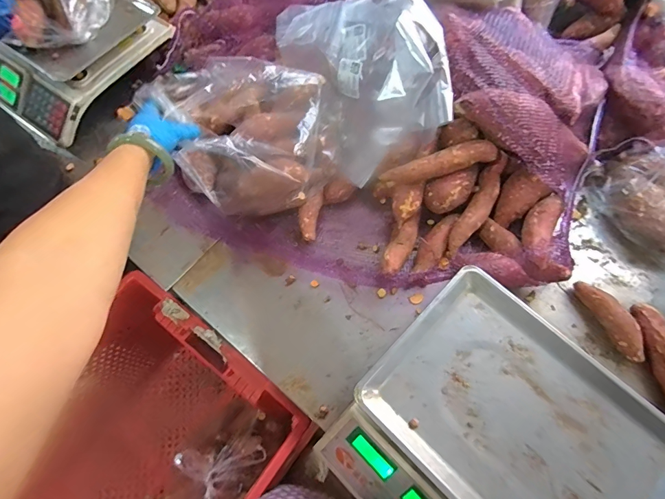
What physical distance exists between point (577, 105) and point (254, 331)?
0.604 meters

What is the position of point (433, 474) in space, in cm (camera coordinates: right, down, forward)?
(11.5, 25.7, 43.7)

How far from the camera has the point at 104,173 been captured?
41.8 cm

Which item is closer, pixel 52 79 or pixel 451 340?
pixel 451 340

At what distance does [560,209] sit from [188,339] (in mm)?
652

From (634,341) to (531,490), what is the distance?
267 mm

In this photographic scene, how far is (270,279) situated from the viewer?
25.04 inches

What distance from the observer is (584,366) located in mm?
475

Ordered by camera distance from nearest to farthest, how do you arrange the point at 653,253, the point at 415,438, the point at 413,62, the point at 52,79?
the point at 415,438
the point at 413,62
the point at 653,253
the point at 52,79

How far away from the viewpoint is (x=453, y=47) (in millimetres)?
565

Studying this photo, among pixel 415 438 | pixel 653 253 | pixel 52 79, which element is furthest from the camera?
pixel 52 79

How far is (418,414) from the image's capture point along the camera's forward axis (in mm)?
464

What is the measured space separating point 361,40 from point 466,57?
6.78 inches

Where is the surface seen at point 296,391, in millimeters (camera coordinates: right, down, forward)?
(-53, 210, 566)

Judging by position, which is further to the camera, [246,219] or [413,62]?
[246,219]

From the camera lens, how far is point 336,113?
2.299 feet

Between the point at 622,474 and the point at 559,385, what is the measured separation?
0.105 m

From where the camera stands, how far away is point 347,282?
0.624 m

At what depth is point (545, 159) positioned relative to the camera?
56.8 centimetres

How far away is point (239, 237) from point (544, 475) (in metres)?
0.538

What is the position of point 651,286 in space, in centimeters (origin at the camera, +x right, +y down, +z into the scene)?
(50.6, 5.9, 60.6)

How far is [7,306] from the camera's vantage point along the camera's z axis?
0.843ft
